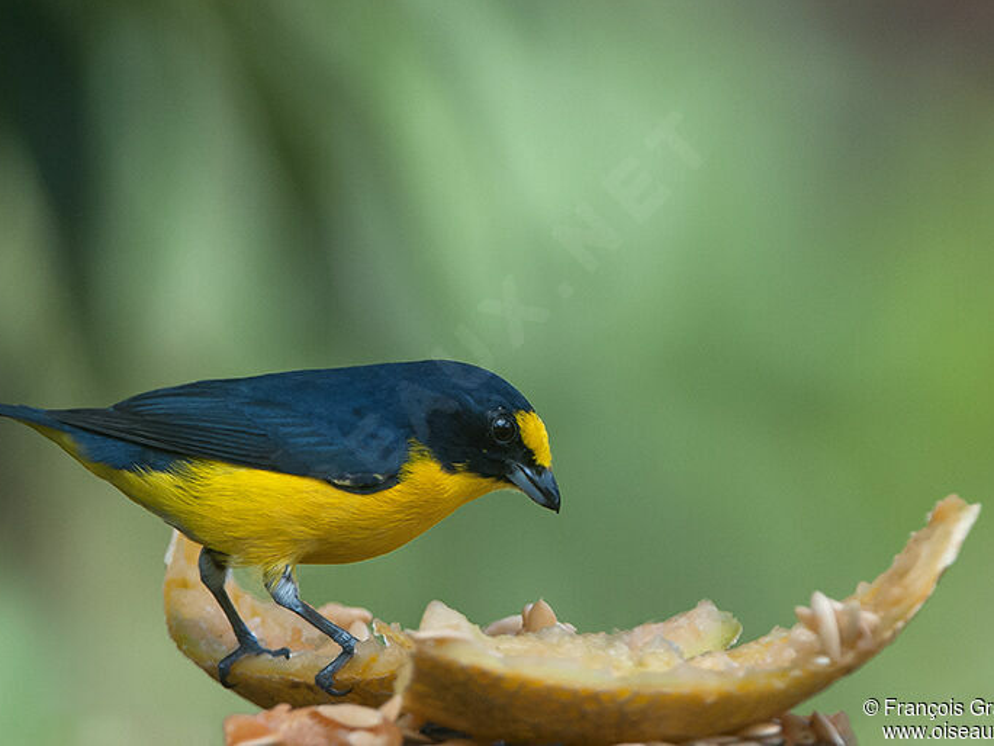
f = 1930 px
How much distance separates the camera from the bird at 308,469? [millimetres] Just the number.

354

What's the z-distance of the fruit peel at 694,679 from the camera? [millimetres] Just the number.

293

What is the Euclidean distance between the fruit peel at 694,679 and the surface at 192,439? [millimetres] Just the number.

113

